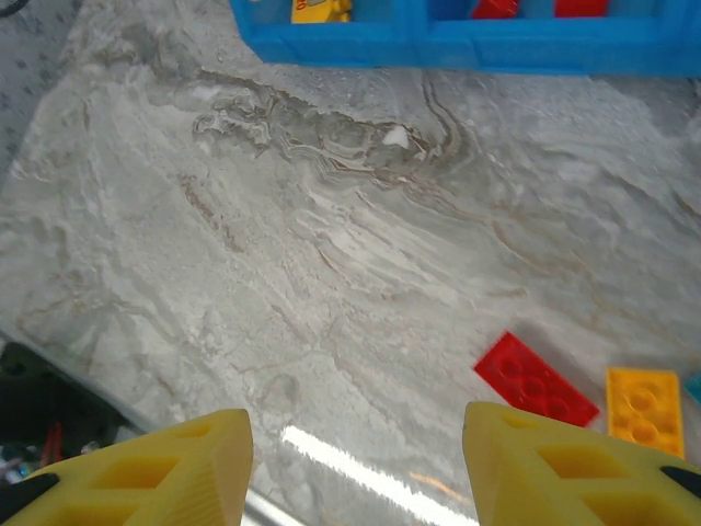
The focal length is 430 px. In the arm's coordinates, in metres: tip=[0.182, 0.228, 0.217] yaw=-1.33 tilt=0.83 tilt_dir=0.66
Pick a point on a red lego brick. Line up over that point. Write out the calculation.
Red lego brick: at (517, 373)
Where the gripper would land: (486, 403)
Offset right in the picture ≈ 0.022 m
Offset up in the picture ≈ 0.016 m
Picture right, in the arm's axes = (cos(yaw), sin(yaw)) = (cos(-1.33), sin(-1.33)) = (0.238, -0.971)
Picture up, in the arm's axes = (-sin(yaw), cos(yaw)) = (0.971, 0.238)
Move = offset right × picture right + offset up × picture up = 0.022 × (0.238, -0.971) + 0.016 × (0.971, 0.238) = (0.021, -0.018) m
New position = tip + move = (0.182, 0.228) + (0.021, -0.018) = (0.203, 0.210) m
Distance to move = √(0.021² + (-0.018)²) = 0.028 m
Lined up to begin with (within 0.02 m)? 0.028 ≥ 0.02, so no
